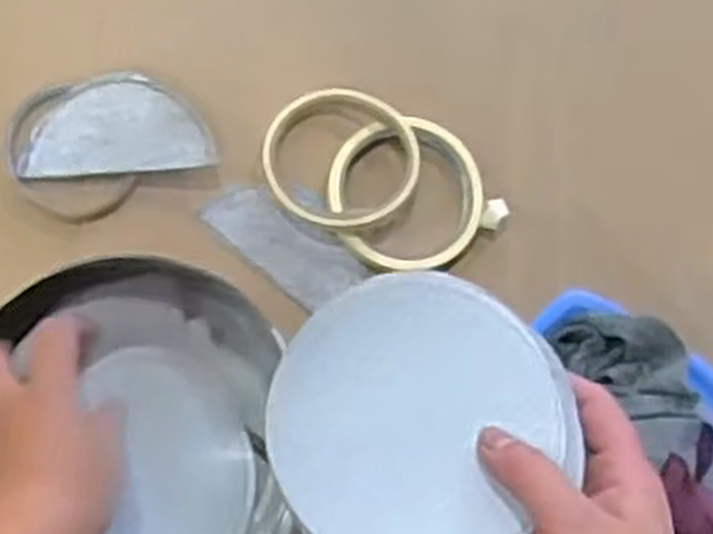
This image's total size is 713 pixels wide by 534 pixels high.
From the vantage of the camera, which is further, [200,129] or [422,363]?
[200,129]

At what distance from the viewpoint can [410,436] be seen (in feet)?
1.518

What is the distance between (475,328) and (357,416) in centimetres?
6.3

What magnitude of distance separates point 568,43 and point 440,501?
353mm

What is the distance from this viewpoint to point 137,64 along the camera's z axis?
0.641 meters

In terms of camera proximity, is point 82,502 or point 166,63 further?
point 166,63

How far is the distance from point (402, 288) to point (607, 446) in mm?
104

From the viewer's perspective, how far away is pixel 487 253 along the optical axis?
0.651 m

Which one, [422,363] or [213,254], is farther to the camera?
[213,254]

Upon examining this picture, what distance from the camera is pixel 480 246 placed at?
65.1 centimetres

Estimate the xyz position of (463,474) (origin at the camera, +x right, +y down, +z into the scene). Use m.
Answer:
(0.043, 0.086, 0.456)

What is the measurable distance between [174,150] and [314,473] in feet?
0.753

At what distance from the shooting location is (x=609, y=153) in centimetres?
69.1

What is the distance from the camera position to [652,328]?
1.959 feet

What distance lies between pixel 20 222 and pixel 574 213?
0.335 m

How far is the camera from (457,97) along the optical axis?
67.7 centimetres

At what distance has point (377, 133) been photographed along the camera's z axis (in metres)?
0.645

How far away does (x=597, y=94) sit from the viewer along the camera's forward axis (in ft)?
2.287

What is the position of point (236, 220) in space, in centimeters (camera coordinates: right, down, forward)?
(-7.1, -2.8, 63.1)

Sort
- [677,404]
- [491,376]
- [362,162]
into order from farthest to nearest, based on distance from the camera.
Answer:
[362,162] > [677,404] > [491,376]

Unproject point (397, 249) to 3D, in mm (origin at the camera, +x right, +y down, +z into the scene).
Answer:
(23, -11, 639)

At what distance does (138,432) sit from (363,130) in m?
0.222

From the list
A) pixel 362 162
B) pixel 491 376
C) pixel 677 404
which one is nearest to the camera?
pixel 491 376
